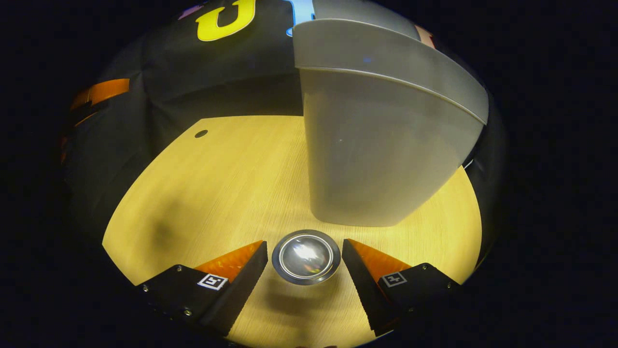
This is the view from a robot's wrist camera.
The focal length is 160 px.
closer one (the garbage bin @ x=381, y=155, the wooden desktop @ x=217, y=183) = garbage bin
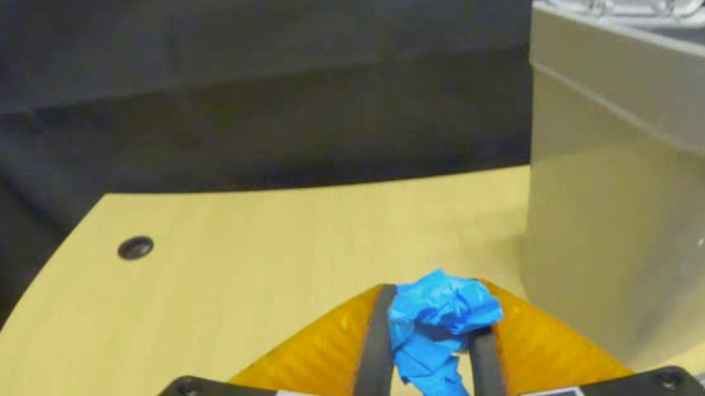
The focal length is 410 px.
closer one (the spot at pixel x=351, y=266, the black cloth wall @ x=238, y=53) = spot at pixel x=351, y=266
